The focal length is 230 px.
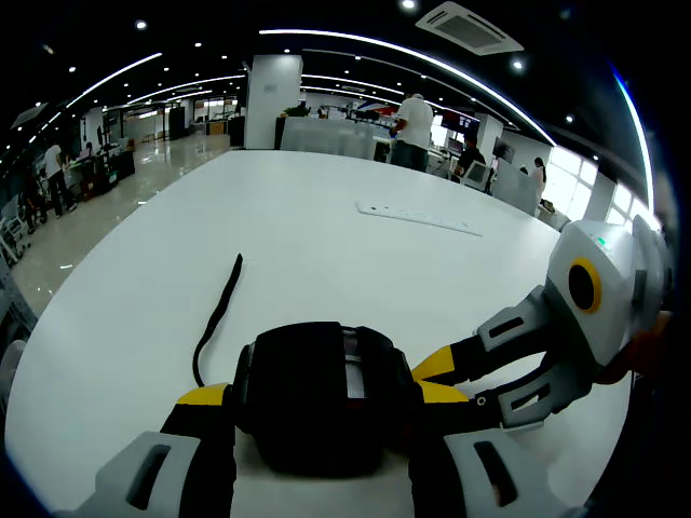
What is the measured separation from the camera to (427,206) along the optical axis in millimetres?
509

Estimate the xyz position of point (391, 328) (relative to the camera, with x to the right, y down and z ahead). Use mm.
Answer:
(53, 50, 203)

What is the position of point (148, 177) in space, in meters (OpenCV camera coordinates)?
(-3.018, -1.574, 2.552)

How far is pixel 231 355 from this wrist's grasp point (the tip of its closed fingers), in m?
0.093

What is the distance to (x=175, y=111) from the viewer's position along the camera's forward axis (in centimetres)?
366.5

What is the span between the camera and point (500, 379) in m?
0.164

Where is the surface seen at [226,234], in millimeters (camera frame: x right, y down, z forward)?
(-146, -54, 283)

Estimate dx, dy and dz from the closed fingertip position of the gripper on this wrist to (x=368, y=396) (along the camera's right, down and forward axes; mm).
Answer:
(9, -16, -44)

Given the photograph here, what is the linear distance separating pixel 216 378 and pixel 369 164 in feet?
2.780

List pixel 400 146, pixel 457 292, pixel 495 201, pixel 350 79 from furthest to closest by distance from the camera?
pixel 350 79, pixel 400 146, pixel 495 201, pixel 457 292

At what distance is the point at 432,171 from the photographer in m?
3.736

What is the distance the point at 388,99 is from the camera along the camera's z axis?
16.186 ft

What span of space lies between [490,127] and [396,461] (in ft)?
24.258

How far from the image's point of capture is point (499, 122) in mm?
4170

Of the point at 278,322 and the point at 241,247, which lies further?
the point at 241,247

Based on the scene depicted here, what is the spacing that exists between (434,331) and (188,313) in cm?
23.5

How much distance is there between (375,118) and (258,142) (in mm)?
2792

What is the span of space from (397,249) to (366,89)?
6.916m

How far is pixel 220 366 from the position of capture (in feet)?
0.484

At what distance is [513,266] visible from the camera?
36.2cm

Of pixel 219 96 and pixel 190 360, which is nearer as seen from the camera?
pixel 190 360

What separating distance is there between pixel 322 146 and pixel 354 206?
83.5cm

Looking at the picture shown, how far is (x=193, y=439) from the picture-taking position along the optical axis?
53 millimetres

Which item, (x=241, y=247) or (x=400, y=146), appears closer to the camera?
(x=241, y=247)

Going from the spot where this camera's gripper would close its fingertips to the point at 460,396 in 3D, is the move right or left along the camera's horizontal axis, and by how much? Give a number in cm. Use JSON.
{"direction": "right", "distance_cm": 5.2}

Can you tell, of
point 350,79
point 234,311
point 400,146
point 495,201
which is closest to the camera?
point 234,311

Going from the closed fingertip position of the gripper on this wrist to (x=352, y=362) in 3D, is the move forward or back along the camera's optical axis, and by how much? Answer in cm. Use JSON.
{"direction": "back", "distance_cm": 3.7}
